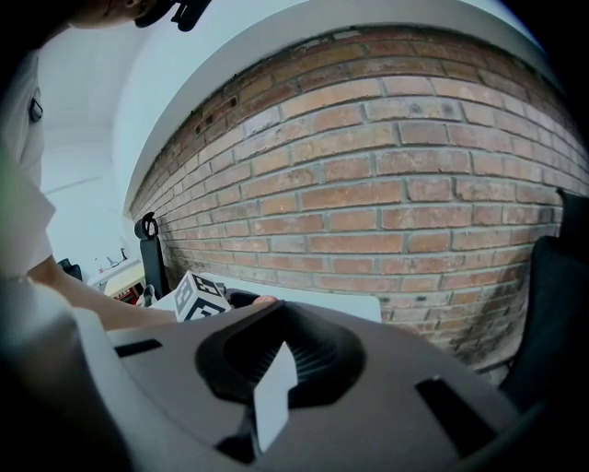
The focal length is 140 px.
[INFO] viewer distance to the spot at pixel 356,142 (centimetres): 24.4
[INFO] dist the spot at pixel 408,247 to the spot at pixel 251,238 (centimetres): 43.7
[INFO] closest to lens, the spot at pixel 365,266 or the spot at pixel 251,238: spot at pixel 365,266
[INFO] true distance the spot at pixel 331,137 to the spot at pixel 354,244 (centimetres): 24.9
